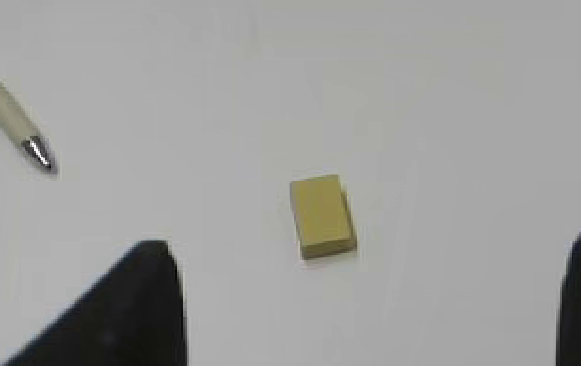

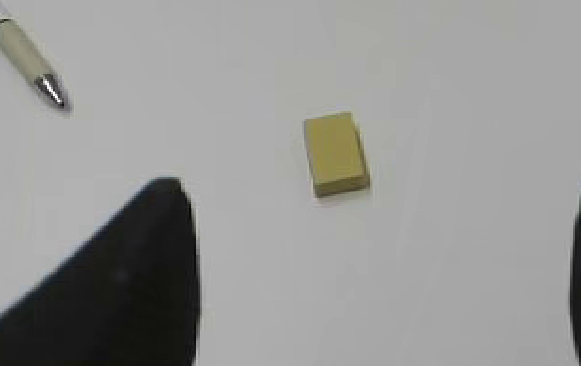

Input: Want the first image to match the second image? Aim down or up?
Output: down
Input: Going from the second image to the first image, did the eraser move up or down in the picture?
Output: down
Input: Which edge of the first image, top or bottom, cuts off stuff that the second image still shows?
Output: bottom
